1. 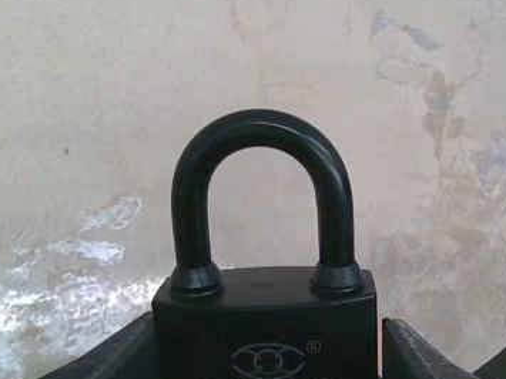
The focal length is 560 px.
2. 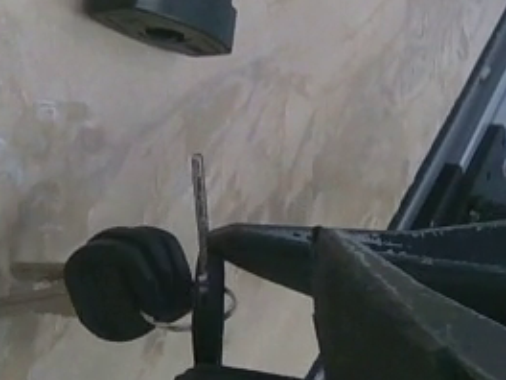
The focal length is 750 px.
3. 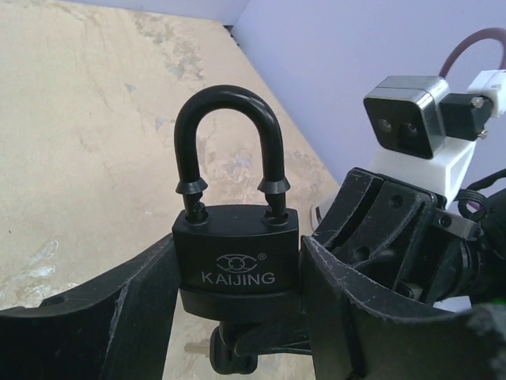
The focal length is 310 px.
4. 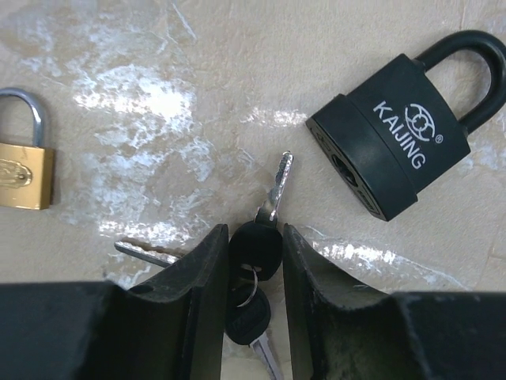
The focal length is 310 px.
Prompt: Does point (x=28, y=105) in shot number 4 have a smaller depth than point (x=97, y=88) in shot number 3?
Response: Yes.

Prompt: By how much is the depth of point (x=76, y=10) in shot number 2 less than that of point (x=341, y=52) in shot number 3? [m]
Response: 0.414 meters.

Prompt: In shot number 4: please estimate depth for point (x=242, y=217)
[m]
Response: 0.160 meters.

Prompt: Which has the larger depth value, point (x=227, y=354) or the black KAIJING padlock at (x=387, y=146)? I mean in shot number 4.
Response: Point (x=227, y=354).

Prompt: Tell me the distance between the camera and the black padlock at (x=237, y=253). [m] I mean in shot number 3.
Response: 0.124 meters.

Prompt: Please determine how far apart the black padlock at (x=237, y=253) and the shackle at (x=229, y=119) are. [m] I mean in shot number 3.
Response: 0.487 meters.

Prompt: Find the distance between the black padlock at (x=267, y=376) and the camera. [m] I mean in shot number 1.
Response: 0.122 meters.

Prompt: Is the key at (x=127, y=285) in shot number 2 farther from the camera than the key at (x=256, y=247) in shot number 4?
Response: Yes.

